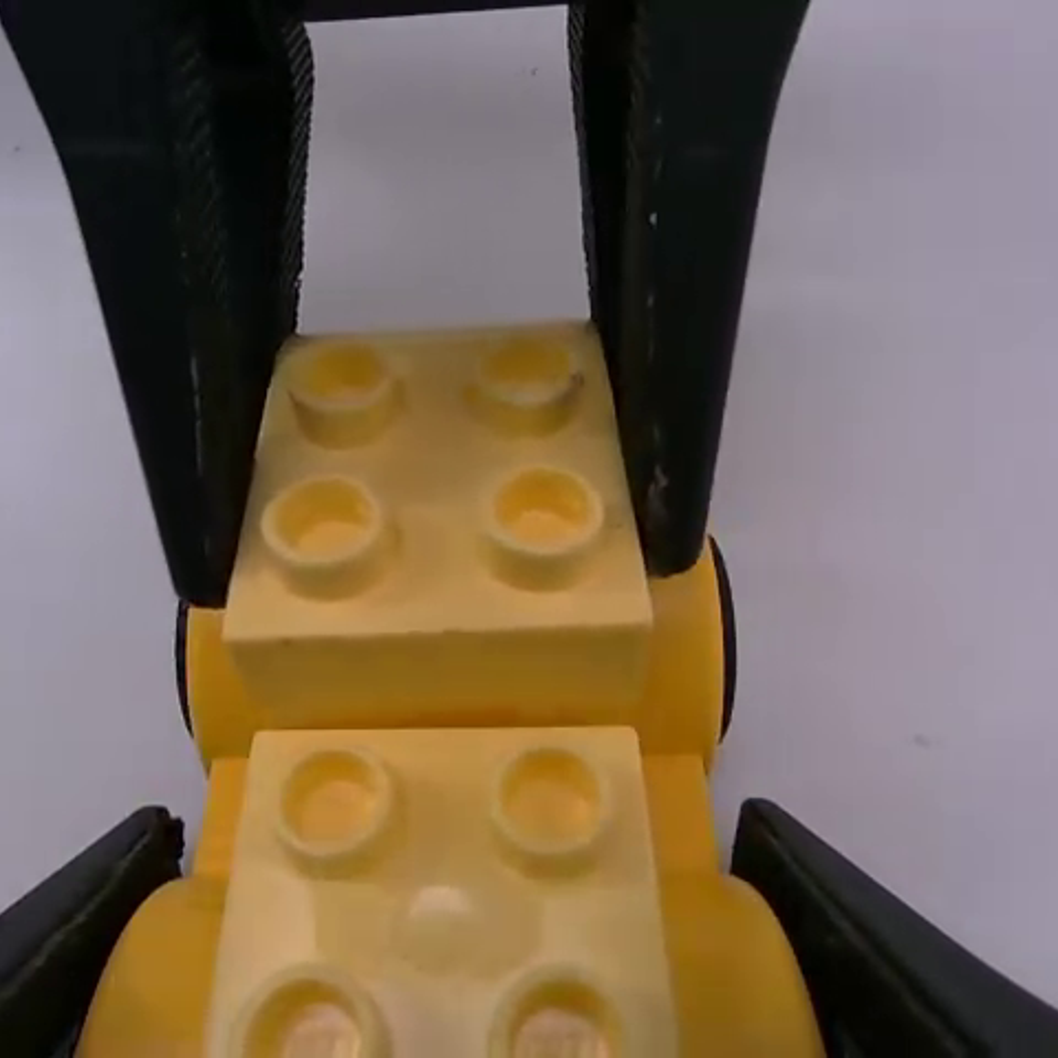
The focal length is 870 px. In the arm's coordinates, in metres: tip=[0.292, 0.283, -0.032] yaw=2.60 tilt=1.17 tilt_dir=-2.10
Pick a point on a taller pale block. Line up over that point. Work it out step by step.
Taller pale block: pixel (437, 483)
Going straight down, the gripper lands at: (458, 856)
Error right in the picture ≈ -0.001 m
Error up in the picture ≈ 0.015 m
Picture right, in the arm's axes = (cos(yaw), sin(yaw)) = (cos(2.60), sin(2.60)) = (-0.857, 0.516)
Picture up, in the arm's axes = (-sin(yaw), cos(yaw)) = (-0.516, -0.857)
Move = error right × picture right + error up × picture up = -0.001 × (-0.857, 0.516) + 0.015 × (-0.516, -0.857) = (-0.007, -0.013) m
Target = tip + move = (0.292, 0.283) + (-0.007, -0.013) = (0.285, 0.270) m
Distance to move = √((-0.007)² + (-0.013)²) = 0.015 m
Lined up to begin with (within 0.02 m)? 0.015 < 0.02, so yes
